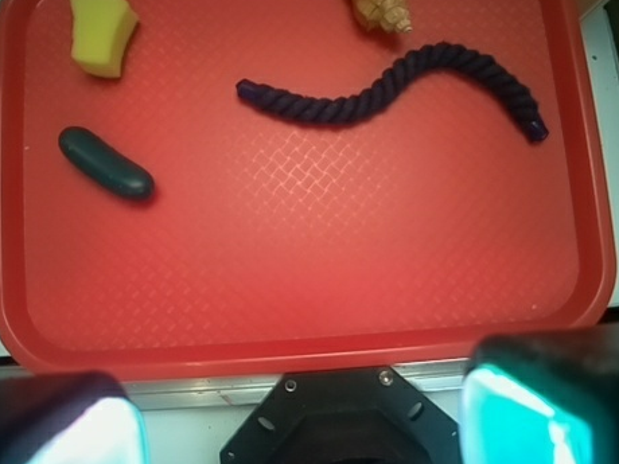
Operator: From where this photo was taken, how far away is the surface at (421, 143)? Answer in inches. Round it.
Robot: It's roughly 12 in from the lens.
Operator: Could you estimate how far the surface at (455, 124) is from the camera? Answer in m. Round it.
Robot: It's roughly 0.30 m from the lens.
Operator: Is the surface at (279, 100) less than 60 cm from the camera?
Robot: Yep
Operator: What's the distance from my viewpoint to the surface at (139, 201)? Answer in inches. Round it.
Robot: It's roughly 11 in from the lens.
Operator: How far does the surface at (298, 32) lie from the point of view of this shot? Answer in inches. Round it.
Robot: Approximately 12 in.
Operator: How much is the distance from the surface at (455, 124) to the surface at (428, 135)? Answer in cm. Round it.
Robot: It's about 2 cm.
